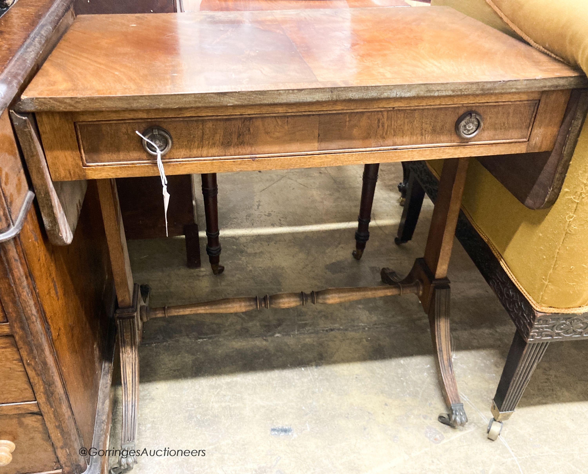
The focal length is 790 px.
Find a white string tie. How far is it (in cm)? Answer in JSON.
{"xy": [160, 176], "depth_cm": 117.2}
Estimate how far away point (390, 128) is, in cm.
116.6
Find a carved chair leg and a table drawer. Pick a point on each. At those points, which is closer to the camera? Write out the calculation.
Carved chair leg: at (514, 379), depth ≈ 144.0 cm
Table drawer: at (304, 132), depth ≈ 115.1 cm
Depths: 115.1 < 144.0
Closer: table drawer
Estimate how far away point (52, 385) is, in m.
1.170
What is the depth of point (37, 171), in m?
1.085
